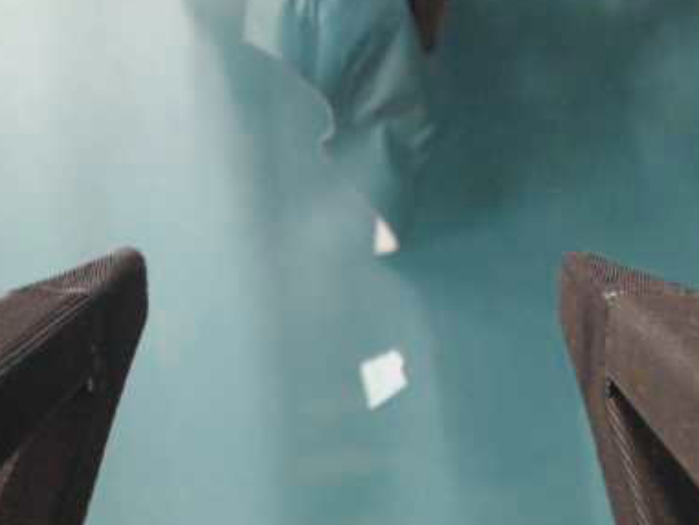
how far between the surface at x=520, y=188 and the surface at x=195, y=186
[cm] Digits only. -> 9.8
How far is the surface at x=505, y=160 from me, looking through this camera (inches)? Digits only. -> 14.2
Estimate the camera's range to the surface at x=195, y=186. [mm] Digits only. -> 361
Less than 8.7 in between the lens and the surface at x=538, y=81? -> No.
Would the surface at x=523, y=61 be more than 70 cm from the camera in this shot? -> No.
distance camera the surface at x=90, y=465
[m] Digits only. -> 0.136
